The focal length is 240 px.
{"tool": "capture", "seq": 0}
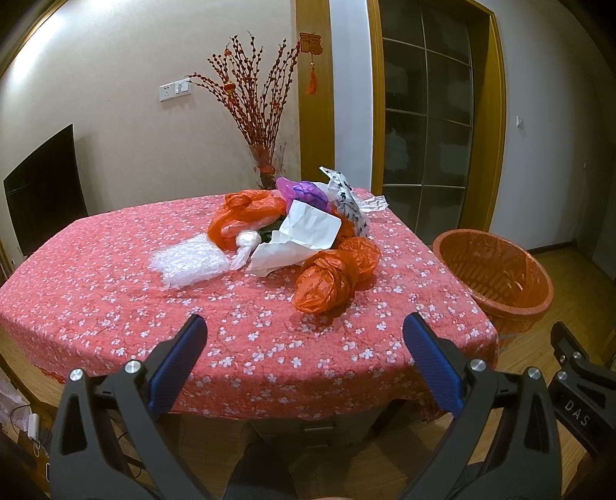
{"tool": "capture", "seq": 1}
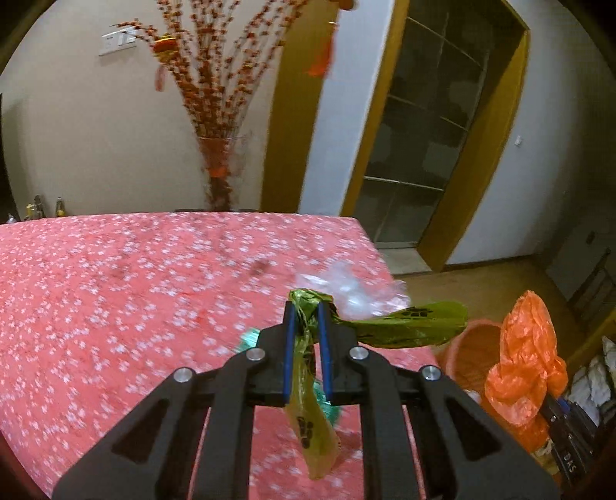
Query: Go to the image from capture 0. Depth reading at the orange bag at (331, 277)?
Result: About 0.246 m from the camera.
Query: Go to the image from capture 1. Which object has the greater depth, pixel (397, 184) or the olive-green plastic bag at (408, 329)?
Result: Pixel (397, 184) lies farther out.
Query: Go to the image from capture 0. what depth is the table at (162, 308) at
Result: 0.250 m.
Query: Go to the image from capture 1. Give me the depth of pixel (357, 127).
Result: Pixel (357, 127) sits about 0.809 m away.
